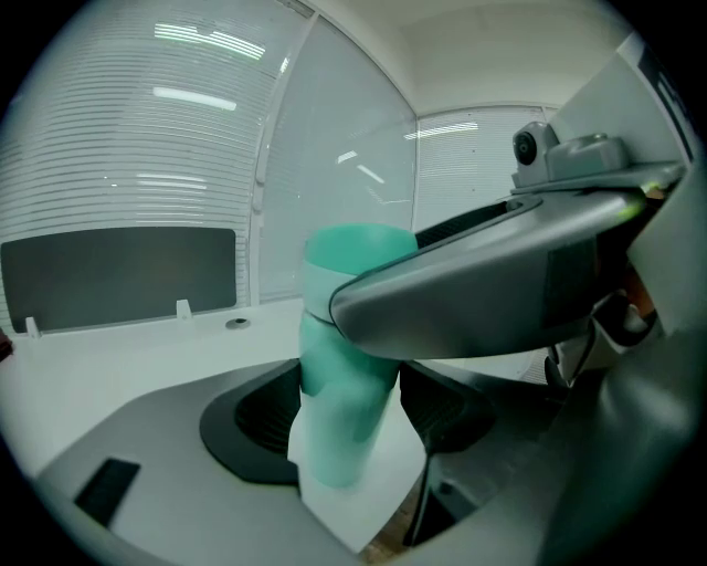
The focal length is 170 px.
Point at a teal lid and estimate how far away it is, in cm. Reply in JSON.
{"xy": [347, 248], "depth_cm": 6.2}
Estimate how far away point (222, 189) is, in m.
0.39
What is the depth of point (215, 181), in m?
0.37
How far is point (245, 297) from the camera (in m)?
0.51
